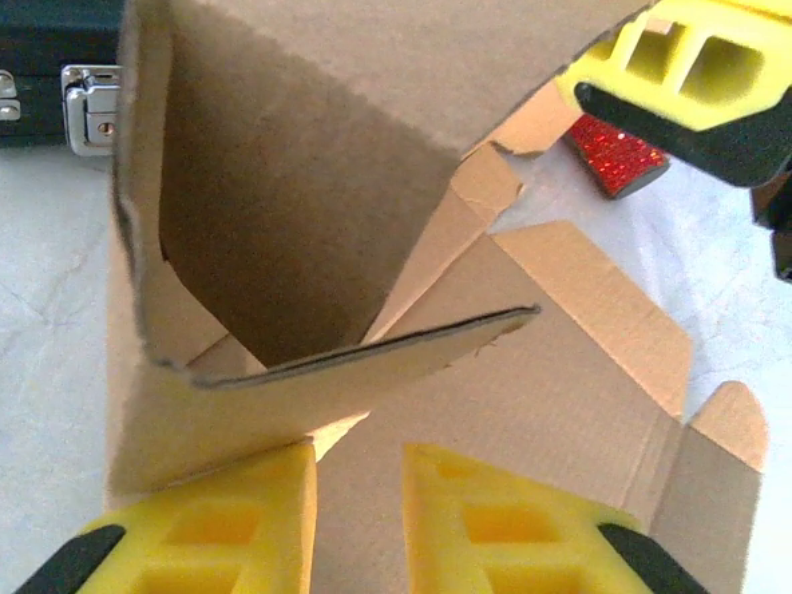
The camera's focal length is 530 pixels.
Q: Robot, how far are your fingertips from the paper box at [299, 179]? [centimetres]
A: 5.8
